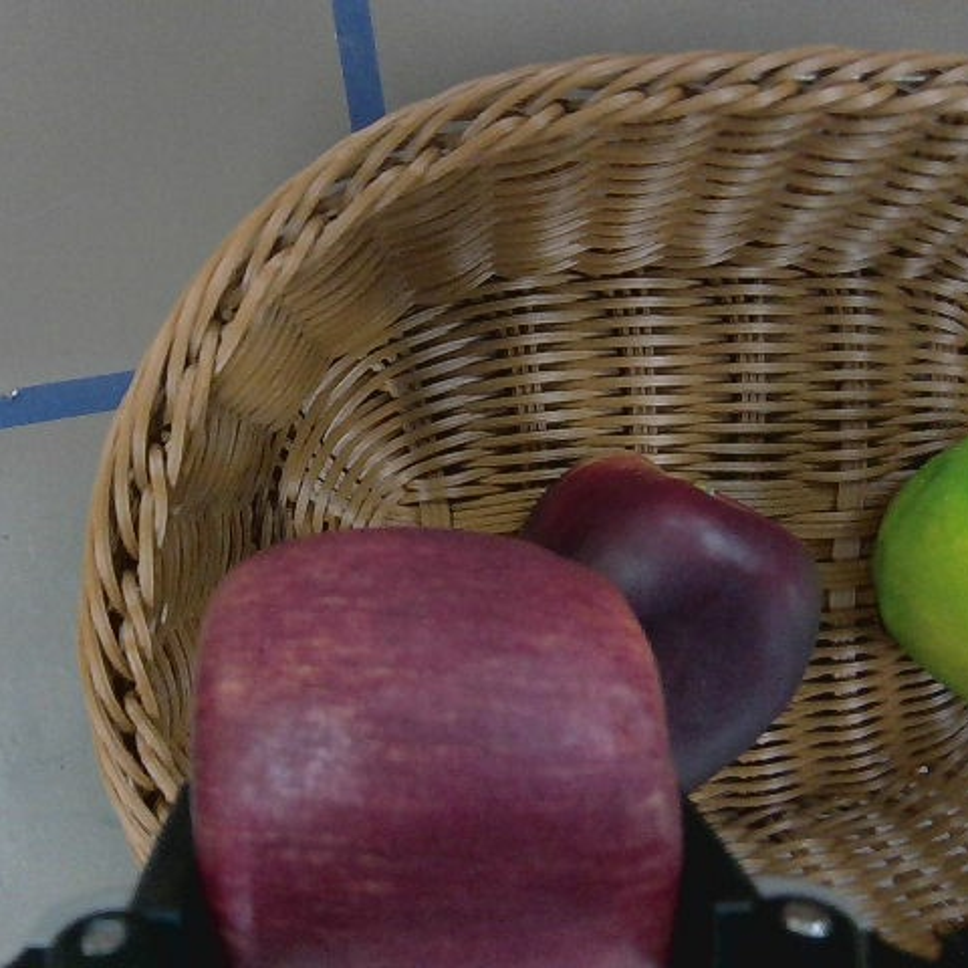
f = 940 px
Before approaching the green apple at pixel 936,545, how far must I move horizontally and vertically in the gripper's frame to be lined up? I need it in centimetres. The in-plane displacement from the gripper axis to the green apple at pixel 936,545 amounts to 14.1 cm to the right and 3.2 cm up.
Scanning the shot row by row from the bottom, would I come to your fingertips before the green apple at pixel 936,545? Yes.
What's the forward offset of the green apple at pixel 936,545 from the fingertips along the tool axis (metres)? About 0.090 m along the axis.
